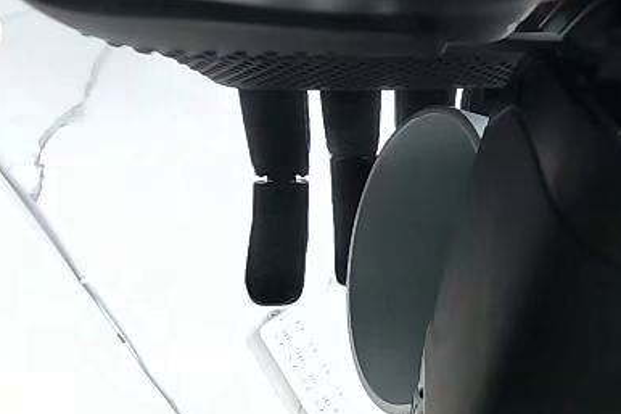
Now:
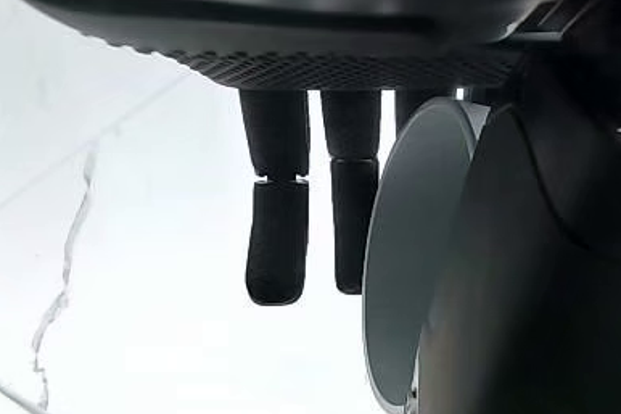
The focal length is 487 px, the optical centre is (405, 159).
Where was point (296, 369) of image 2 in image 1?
hidden
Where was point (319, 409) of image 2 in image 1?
hidden
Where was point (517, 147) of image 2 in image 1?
on the gripper
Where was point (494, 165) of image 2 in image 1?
on the gripper
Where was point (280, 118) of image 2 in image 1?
on the gripper
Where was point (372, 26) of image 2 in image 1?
on the gripper
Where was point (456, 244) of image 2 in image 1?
on the gripper
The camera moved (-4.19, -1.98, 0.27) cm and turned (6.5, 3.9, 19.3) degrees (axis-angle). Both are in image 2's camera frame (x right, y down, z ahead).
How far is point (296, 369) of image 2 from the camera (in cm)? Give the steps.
In image 1: hidden, so can't triangulate
Depth ≈ 70.7 cm
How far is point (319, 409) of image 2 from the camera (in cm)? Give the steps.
In image 1: hidden, so can't triangulate
Depth ≈ 69.4 cm
